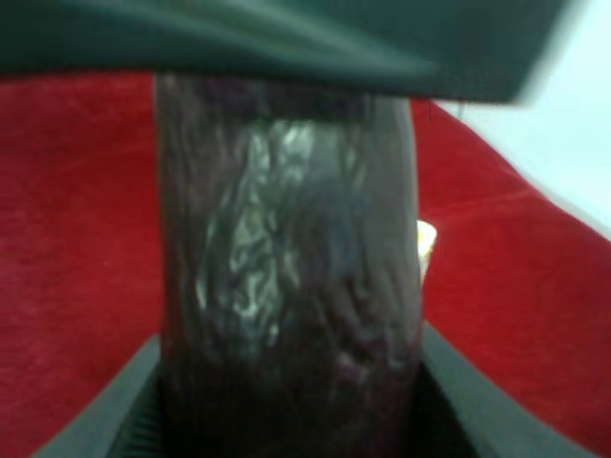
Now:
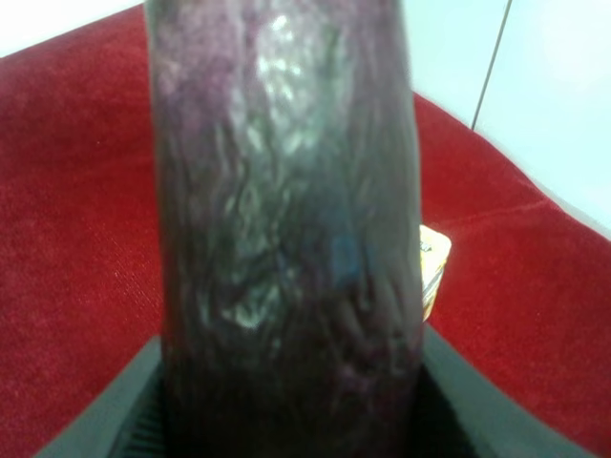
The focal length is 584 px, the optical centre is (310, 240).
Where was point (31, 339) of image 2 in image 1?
[22, 328]
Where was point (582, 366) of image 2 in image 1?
[565, 352]
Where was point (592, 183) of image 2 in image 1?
[576, 172]
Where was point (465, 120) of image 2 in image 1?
[451, 109]
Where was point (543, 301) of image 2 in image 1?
[527, 289]
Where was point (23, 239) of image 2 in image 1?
[13, 229]
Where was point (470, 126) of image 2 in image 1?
[455, 115]
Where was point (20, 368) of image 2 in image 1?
[12, 357]
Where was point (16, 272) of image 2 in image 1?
[6, 261]
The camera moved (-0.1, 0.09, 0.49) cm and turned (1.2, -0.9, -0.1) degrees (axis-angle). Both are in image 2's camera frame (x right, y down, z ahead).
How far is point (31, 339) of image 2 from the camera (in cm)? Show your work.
In image 1: (22, 328)
Lens distortion: small
Without the rotation = (22, 328) rotated by (-1.2, 0.9, 0.1) degrees = (32, 339)
Parallax in x = 32 - 31 = 1 px, too small to triangulate
Depth: about 38.7 cm
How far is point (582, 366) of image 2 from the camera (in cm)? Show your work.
In image 1: (565, 352)
Lens distortion: small
Without the rotation = (565, 352) rotated by (-1.2, 0.9, 0.1) degrees = (577, 366)
Parallax in x = 577 - 582 = -5 px, too small to triangulate
Depth: about 38.0 cm
